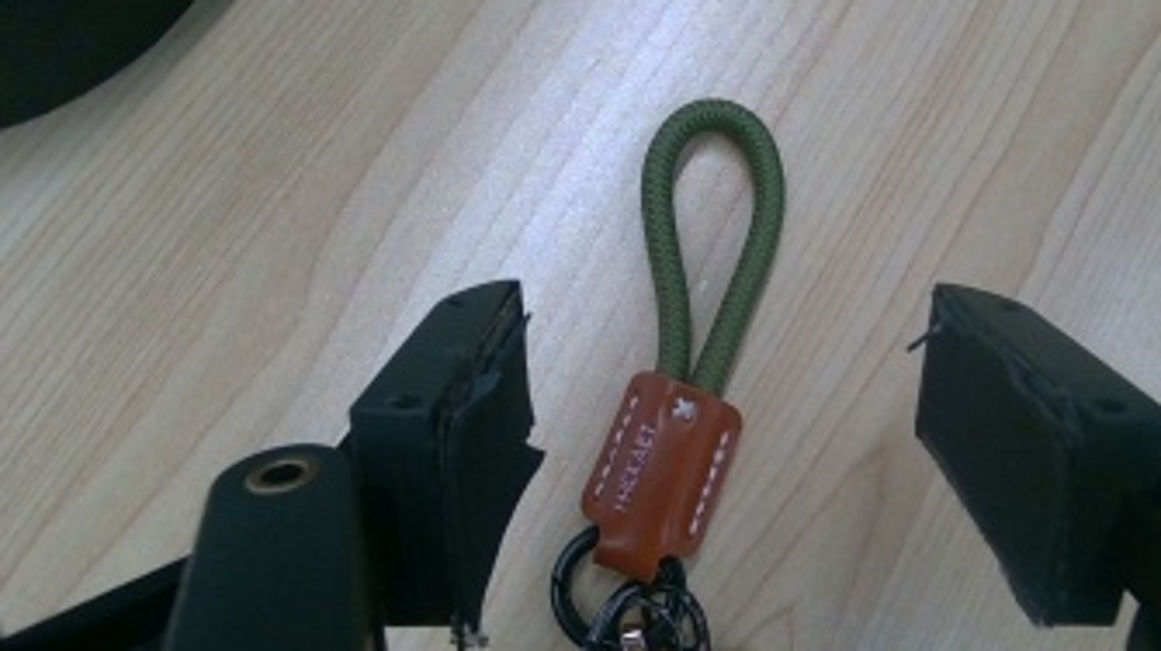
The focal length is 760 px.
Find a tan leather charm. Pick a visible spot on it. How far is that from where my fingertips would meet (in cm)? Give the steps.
Where the fingertips would meet: pixel (712, 317), depth: about 10.8 cm
Tan leather charm: pixel (667, 458), depth: about 15.2 cm
Ahead = object depth - fingertip depth = 15.2 - 10.8 = 4.4 cm
Right of the fingertips: about -0.7 cm
Down from the fingertips: about 2.7 cm
Distance = sqrt(ahead^2 + right^2 + down^2) = sqrt(4.4^2 + (-0.7)^2 + 2.7^2) = 5.2 cm
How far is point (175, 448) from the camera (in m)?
0.16
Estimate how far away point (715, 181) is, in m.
0.17
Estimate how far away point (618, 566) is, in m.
0.15
